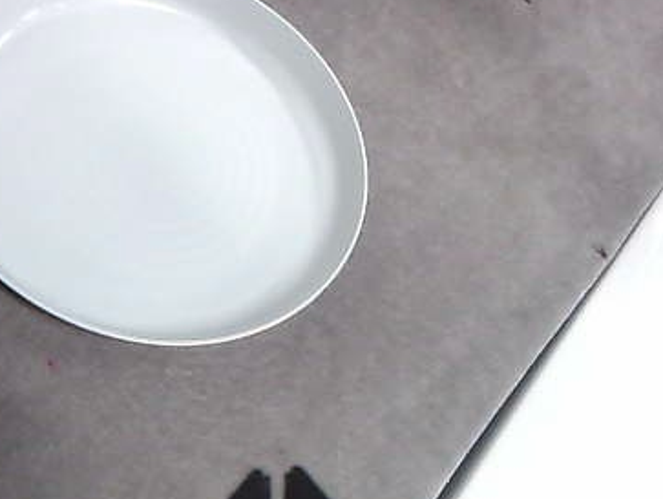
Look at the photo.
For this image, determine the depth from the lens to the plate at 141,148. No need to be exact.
Approx. 355 mm

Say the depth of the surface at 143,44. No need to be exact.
Approx. 379 mm

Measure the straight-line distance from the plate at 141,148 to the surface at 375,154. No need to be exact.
Approx. 116 mm

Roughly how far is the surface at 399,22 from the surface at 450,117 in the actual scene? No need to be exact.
Approx. 61 mm

